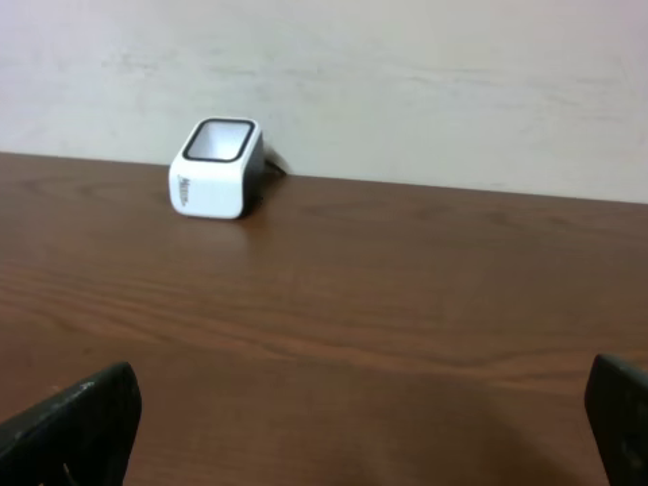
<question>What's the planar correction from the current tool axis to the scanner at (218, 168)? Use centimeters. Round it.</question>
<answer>15 to the left, 5 down</answer>
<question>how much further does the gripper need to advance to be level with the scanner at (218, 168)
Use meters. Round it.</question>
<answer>0.39</answer>
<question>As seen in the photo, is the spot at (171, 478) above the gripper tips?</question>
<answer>no</answer>
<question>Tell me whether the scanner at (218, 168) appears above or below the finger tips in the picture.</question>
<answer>above</answer>
